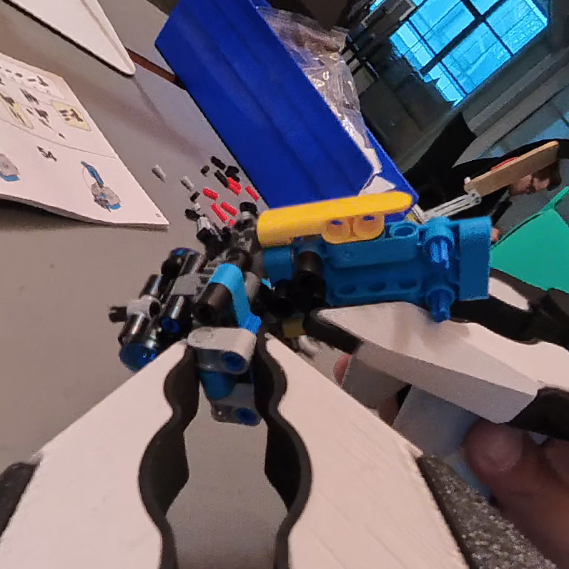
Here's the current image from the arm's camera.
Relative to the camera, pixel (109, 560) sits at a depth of 68 mm.
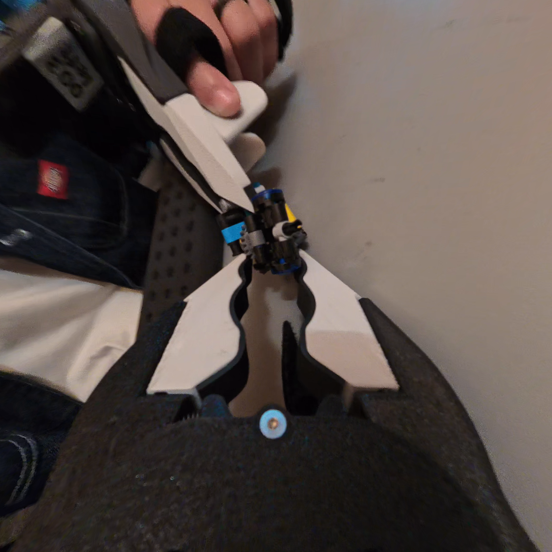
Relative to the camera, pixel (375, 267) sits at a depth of 123 mm.
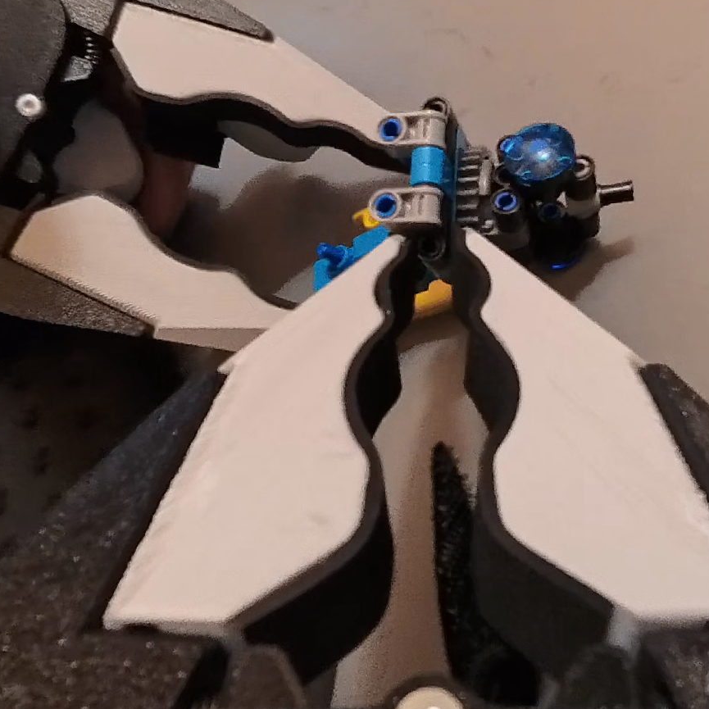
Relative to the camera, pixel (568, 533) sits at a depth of 70 mm.
